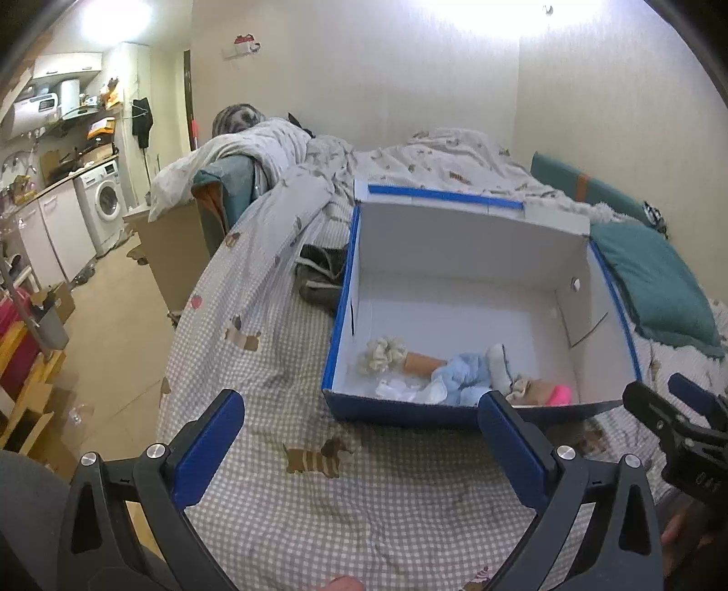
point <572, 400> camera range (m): 0.286
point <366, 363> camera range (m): 0.329
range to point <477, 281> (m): 0.399
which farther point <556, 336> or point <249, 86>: point <249, 86>
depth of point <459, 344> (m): 0.345
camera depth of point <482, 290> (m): 0.393
